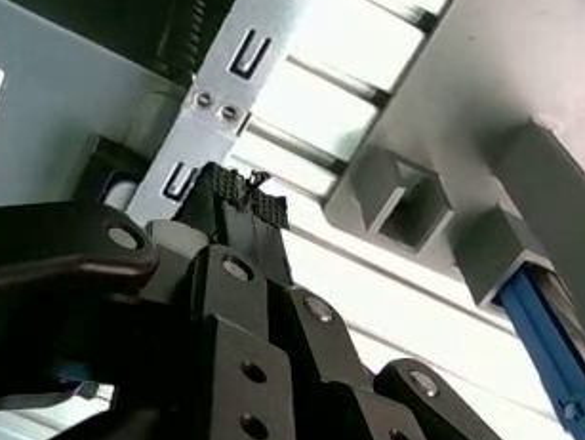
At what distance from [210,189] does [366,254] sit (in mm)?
261

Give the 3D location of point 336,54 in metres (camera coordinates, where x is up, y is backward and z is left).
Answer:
(0.076, -0.358, -0.019)

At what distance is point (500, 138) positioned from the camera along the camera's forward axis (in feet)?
1.240

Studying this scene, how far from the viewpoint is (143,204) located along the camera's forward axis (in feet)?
0.649

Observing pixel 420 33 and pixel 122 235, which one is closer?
pixel 122 235

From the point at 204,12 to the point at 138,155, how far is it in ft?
0.290

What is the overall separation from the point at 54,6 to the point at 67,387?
0.417 feet

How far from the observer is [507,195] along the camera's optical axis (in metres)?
0.369

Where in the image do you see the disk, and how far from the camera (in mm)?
[566, 381], 313 mm

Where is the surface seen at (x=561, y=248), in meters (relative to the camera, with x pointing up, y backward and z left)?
(-0.012, -0.308, -0.103)

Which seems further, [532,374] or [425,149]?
[532,374]

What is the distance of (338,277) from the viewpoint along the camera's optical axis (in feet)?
1.370

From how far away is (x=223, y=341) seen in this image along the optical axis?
3.78 inches

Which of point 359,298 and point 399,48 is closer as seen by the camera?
point 399,48

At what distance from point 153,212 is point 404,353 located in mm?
278

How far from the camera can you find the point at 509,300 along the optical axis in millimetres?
368

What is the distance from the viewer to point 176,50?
0.219m

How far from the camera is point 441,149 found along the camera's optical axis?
0.379 meters
